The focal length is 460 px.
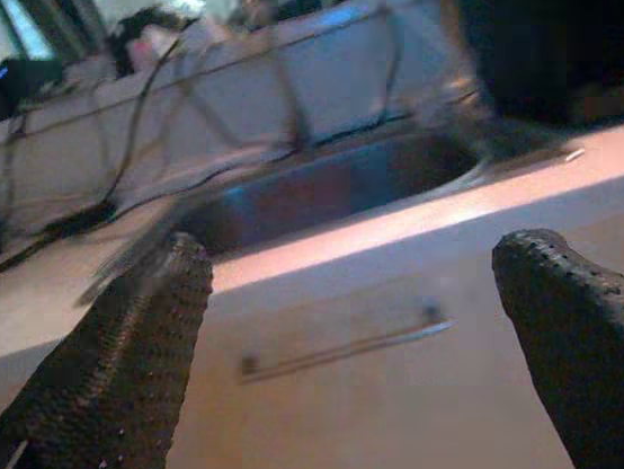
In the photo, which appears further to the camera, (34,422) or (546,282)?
(546,282)

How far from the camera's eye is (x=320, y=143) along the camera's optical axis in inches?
32.38

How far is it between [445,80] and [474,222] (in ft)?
1.755

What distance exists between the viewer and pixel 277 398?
1.228ft

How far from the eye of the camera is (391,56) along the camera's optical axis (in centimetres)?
76.8

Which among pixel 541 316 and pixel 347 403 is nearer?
pixel 541 316

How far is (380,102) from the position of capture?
800 mm

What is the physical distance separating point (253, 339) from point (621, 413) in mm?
309

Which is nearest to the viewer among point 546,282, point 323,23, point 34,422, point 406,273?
point 34,422

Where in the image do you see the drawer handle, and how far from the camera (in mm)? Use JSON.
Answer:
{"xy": [344, 350], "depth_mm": 355}

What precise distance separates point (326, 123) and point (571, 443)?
0.780 meters

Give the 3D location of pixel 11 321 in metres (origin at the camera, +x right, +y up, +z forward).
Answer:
(-0.306, -0.089, 0.471)

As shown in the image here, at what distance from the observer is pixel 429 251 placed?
0.331 m

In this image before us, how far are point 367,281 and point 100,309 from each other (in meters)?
0.273

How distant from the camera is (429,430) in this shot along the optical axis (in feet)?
1.264

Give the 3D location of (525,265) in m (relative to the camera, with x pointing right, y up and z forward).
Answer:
(0.042, -0.006, 0.088)

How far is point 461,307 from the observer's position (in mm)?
342

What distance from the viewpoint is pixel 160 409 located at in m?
0.075
